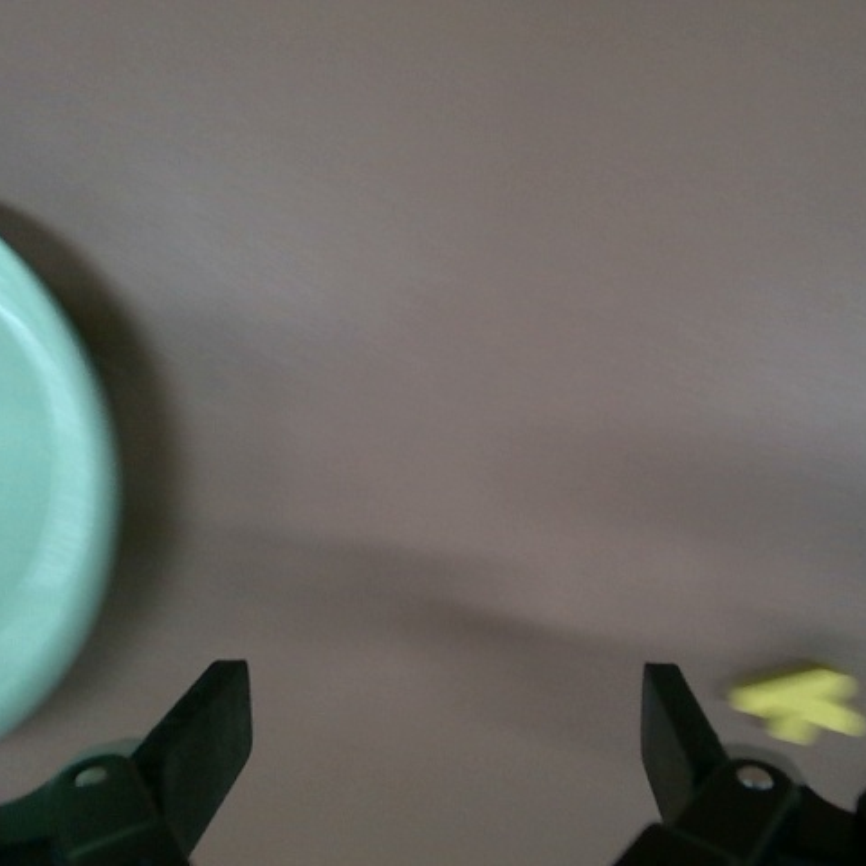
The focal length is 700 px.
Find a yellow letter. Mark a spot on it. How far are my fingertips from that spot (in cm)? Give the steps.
Where the fingertips would meet: pixel (445, 705), depth ≈ 16.4 cm
Yellow letter: pixel (798, 702), depth ≈ 22.3 cm
Forward = object depth - fingertip depth = 22.3 - 16.4 = 5.9 cm
Right of the fingertips ≈ 11.0 cm
Down from the fingertips ≈ 2.2 cm
Total distance = √(forward² + right² + down²) = √(5.9² + 11.0² + 2.2²) = 12.7 cm
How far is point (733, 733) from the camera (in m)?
0.23
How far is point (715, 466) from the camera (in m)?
0.23
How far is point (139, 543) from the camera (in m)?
0.24
